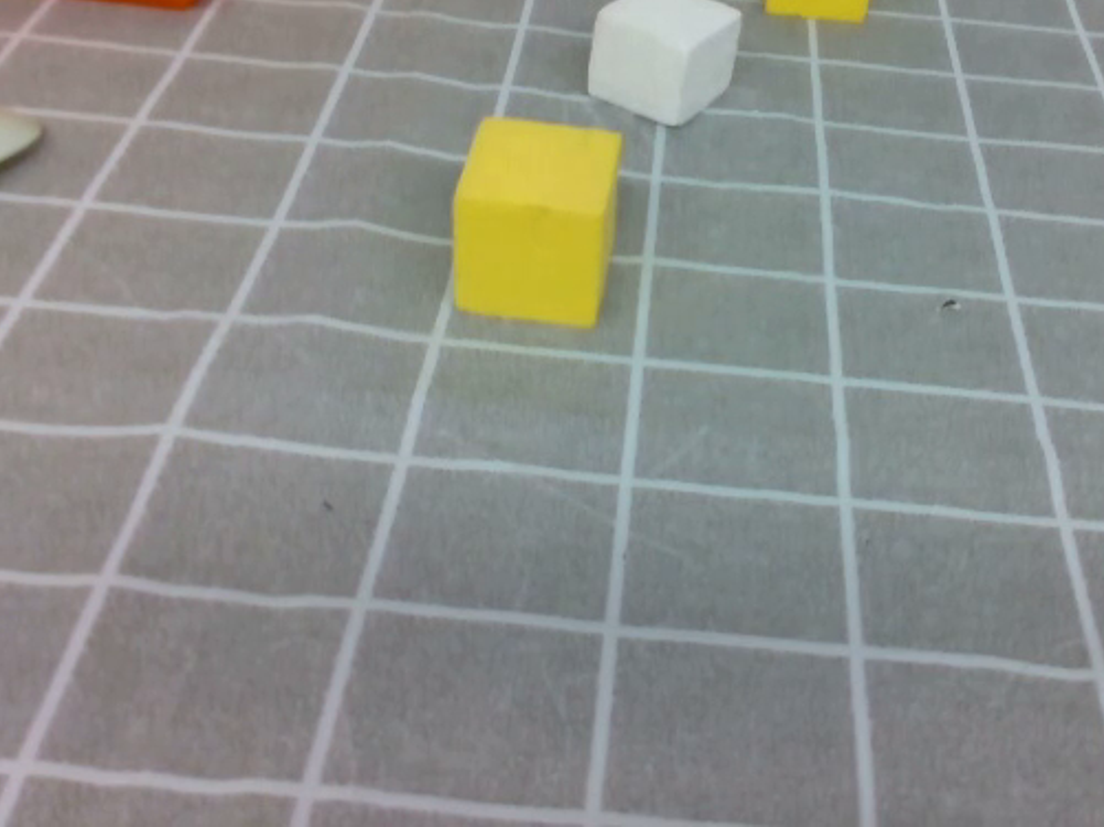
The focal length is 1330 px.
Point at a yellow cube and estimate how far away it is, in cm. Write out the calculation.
Pixel: (536, 192)
Opposite edges: (520, 319), (546, 124)
Size in the image = sqrt((546 - 520)^2 + (319 - 124)^2) = 197 px
Real size: about 4.9 cm
Distance = focal length * real size / size in the image = 1330 * 4.9 / 197 = 33.1 cm
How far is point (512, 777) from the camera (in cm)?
24.0
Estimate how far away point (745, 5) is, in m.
0.475
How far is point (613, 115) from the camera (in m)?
0.409
